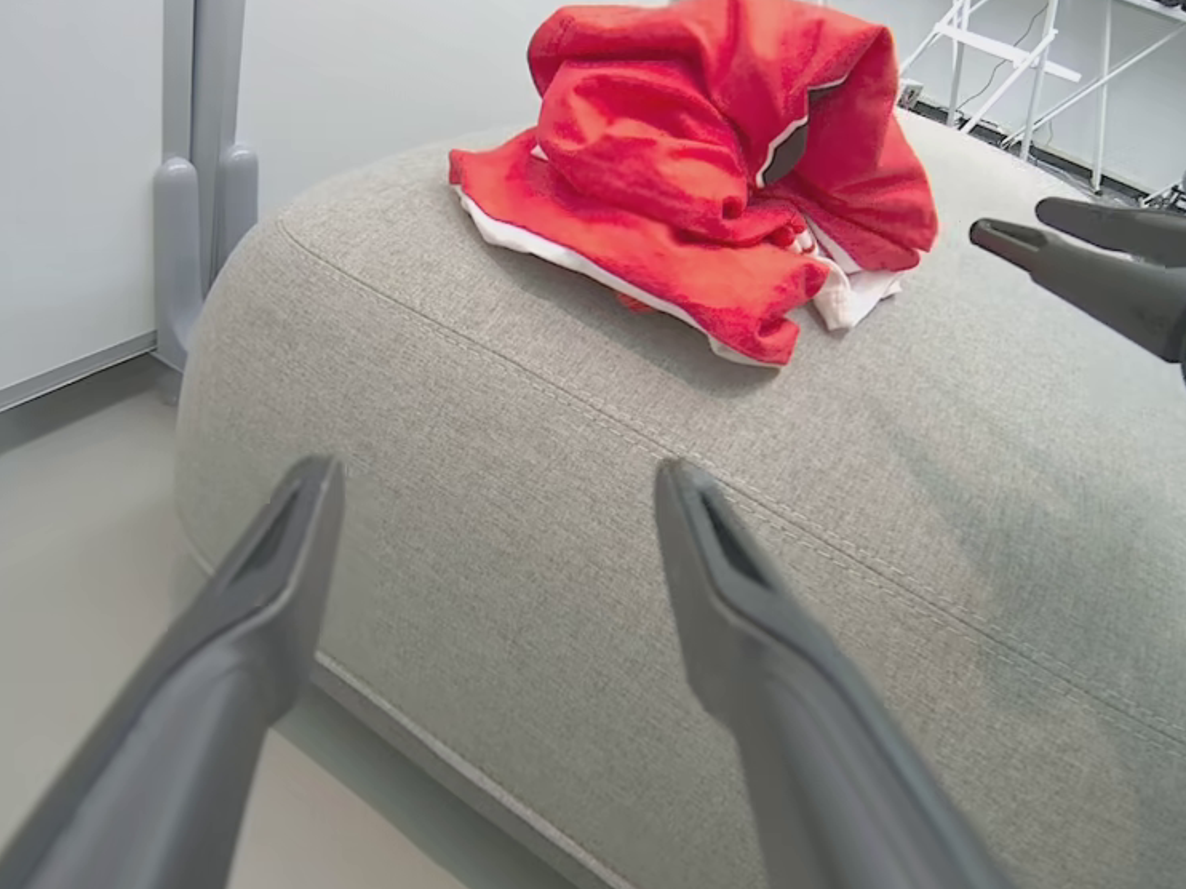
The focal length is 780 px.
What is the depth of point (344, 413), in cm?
36.3
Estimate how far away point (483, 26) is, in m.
0.889
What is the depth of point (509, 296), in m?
0.355
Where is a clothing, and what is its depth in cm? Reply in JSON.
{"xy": [712, 183], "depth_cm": 32.1}
